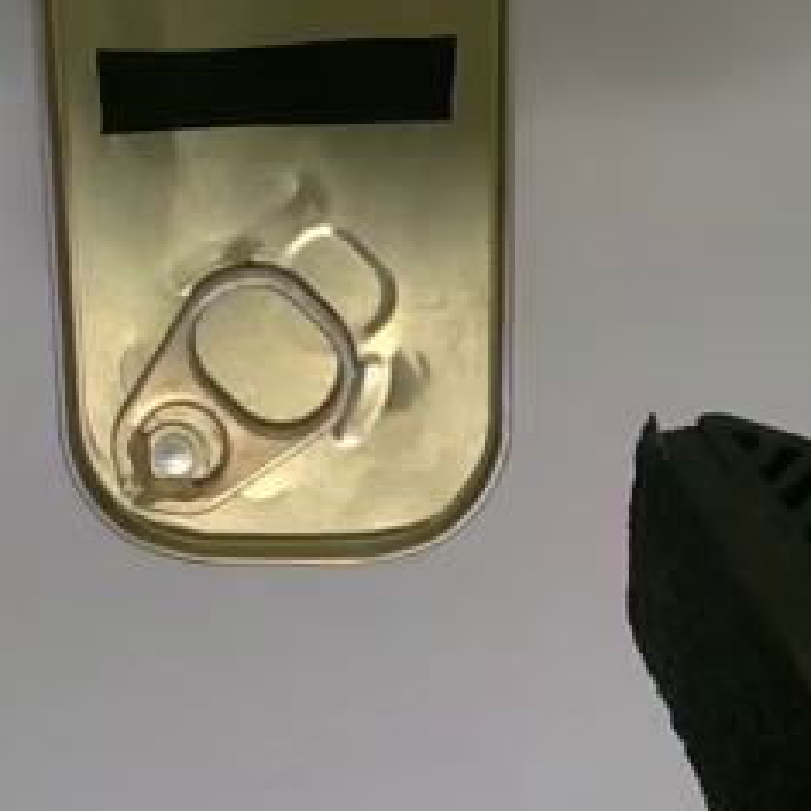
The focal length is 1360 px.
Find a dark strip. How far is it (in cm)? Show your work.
Position in the image: (321, 84)
Opposite edges: (97, 91), (451, 78)
Span in the image = √((451 - 97)² + (91 - 78)²) = 354 px
Physical span ≈ 4.3 cm
Depth = focal length × physical span / span in the image = 1360 × 4.3 / 354 = 16.5 cm
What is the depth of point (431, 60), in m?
0.162
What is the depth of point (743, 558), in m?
0.094
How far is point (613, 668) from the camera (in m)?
0.229
